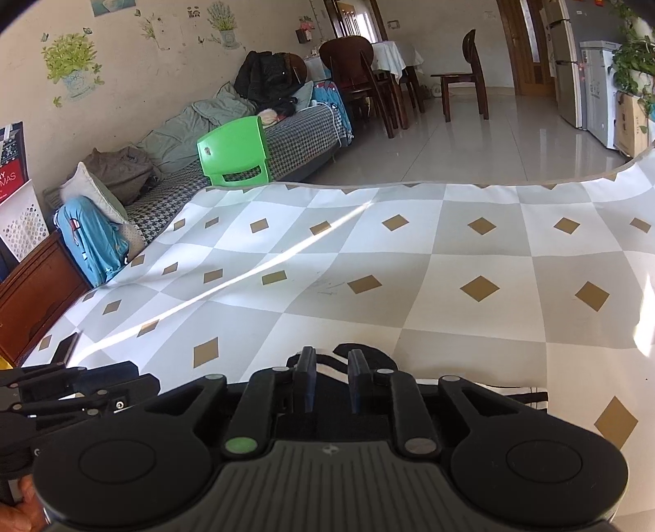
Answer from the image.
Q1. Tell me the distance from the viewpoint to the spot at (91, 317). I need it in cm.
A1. I'd estimate 54 cm.

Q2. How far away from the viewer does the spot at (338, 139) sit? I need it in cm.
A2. Approximately 178 cm.

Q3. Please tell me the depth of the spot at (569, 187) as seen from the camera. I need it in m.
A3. I'd say 0.50 m.

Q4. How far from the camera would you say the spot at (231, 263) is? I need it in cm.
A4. Depth: 65 cm.

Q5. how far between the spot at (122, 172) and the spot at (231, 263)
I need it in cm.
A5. It comes to 92 cm.

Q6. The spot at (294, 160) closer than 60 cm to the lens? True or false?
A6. false

